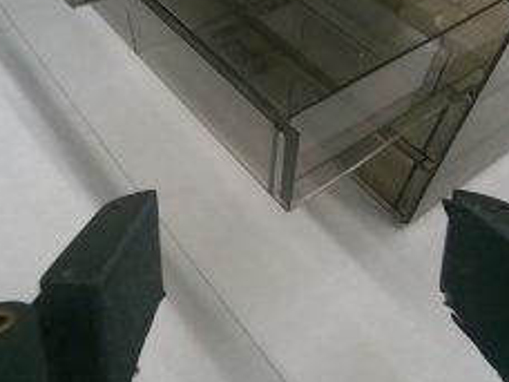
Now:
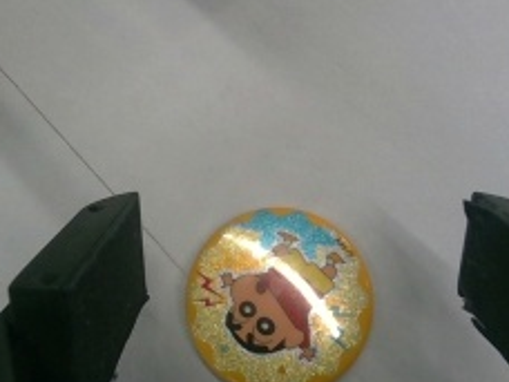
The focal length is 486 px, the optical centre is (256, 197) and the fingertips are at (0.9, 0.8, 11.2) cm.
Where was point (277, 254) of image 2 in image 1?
out of view
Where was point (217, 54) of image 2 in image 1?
[361, 287]
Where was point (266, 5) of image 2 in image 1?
[394, 255]
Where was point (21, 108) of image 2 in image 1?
[218, 308]
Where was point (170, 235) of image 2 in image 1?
out of view
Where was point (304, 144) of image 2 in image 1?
[428, 364]
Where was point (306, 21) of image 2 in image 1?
[423, 271]
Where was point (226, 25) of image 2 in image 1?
[366, 266]
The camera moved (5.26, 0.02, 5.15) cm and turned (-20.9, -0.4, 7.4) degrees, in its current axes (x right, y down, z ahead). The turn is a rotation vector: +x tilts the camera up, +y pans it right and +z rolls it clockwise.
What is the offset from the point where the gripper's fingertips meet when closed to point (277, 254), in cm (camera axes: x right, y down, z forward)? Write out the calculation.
Match in image 1: out of view, so can't triangulate
Depth by eye: about 11.4 cm
Right of the camera = (x - centre x) * depth / focal length = (277 - 256) * 11.4 / 486 = 0.5 cm
Down from the camera = (y - centre y) * depth / focal length = (254 - 197) * 11.4 / 486 = 1.3 cm
From the fingertips = (right, down, depth) - fingertips = (0.5, 1.3, 11.4) - (0.9, 0.8, 11.2) = (-0.4, 0.5, 0.2) cm
Between the fingers? yes
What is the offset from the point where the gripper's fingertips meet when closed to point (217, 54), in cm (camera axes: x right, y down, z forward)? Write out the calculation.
Match in image 1: (361, 287)
Lens distortion: small
Corrected for the turn = (361, 287) rotated by (20.9, 0.4, -7.4) degrees = (364, 93)
Disparity in x = 364 - 217 = 147 px
Pixels from centre = 364 - 256 = 108 px
Depth = (focal length * move right - pixels from centre * move ahead) / disparity = (486 * 5.26 - 108 * 5.15) / 147 = (2556.36 - 556.2) / 147 = 2000.16 / 147 = 13.6 cm
Right of the camera = (x - centre x) * depth / focal length = (217 - 256) * 13.6 / 486 = -1.1 cm
Down from the camera = (y - centre y) * depth / focal length = (54 - 197) * 13.6 / 486 = -4.0 cm
From the fingertips = (right, down, depth) - fingertips = (-1.1, -4.0, 13.6) - (0.9, 0.8, 11.2) = (-2.0, -4.8, 2.4) cm
Between the fingers? no
